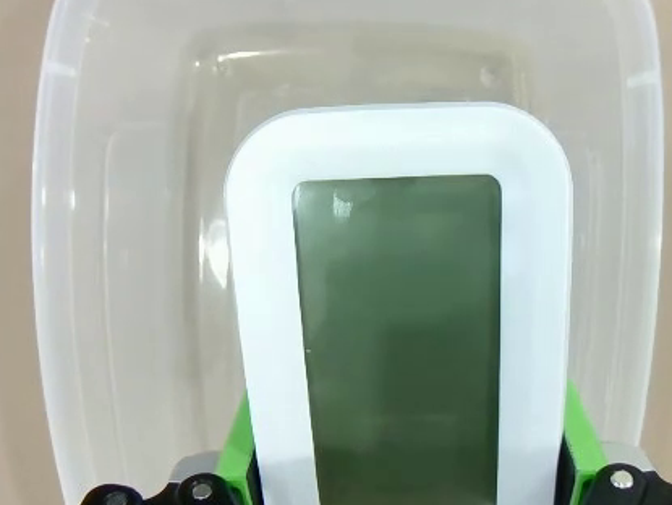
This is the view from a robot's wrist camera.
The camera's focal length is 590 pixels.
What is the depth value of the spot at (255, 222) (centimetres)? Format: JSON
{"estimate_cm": 10.4}
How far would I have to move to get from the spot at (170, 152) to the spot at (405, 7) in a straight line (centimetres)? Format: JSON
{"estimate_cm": 13.8}
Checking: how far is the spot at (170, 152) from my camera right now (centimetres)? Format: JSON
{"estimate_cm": 28.2}
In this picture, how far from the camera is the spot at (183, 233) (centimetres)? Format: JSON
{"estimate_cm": 29.0}
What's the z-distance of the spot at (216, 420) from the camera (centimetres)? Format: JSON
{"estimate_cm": 30.2}
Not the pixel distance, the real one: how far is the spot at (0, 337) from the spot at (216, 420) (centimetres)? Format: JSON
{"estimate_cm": 13.9}
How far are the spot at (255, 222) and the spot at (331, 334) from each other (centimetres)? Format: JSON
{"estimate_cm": 2.4}
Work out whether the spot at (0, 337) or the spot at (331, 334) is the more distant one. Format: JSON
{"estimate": "spot at (0, 337)"}
